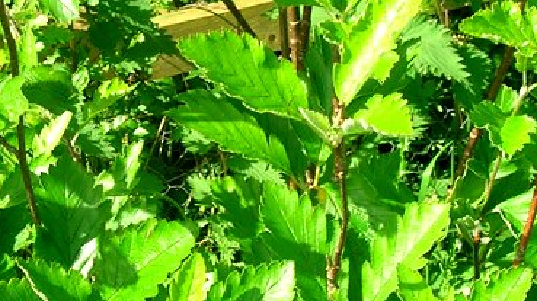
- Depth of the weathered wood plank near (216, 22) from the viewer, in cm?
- 248.0 centimetres
